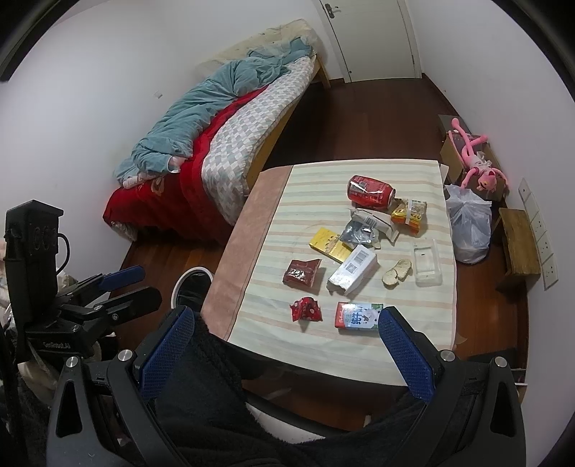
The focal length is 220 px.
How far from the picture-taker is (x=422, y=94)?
141.5 centimetres

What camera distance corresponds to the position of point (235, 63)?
3.929 feet

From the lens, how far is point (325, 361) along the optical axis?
14.29 inches

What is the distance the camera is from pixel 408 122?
1.265 meters

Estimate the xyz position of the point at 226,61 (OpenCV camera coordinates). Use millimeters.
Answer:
(-692, -2148, 1884)

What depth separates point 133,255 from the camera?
1.696 m

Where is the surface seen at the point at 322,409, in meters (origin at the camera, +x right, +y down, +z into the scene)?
(0.131, 0.596, 0.633)

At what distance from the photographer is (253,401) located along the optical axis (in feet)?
1.246

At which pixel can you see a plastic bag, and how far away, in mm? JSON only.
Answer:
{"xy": [468, 222], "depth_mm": 672}

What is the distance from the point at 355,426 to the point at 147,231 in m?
2.071

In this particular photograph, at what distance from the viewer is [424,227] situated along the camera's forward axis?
423mm

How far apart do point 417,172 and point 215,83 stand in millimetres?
1477

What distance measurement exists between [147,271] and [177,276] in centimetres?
40.5

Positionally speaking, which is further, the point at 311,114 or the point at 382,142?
the point at 311,114

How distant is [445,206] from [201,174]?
0.877 m

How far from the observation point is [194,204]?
3.100ft

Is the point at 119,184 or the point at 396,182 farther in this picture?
the point at 119,184

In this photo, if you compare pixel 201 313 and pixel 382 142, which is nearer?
pixel 201 313
